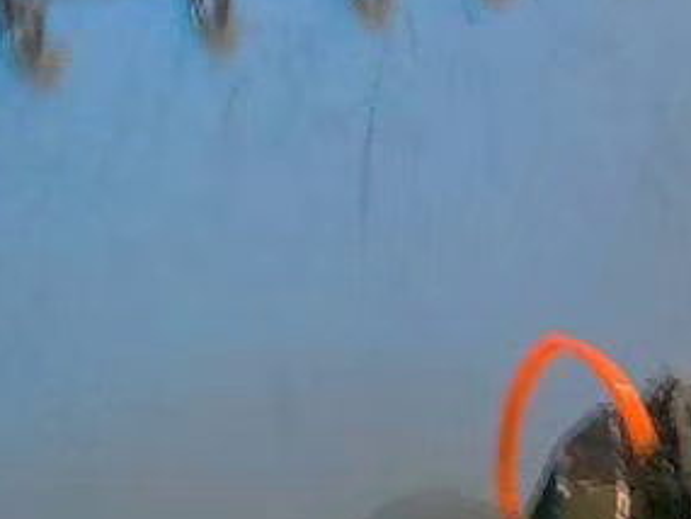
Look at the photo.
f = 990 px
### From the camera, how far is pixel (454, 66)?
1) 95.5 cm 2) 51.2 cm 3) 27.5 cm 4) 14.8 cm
3

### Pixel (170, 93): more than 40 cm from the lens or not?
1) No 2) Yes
1

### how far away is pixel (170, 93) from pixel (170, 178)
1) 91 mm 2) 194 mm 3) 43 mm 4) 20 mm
4

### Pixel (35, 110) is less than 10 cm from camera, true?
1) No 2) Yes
1

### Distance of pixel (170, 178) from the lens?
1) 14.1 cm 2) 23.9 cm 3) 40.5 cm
2

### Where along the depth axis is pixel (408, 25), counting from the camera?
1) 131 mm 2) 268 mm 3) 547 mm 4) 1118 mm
2

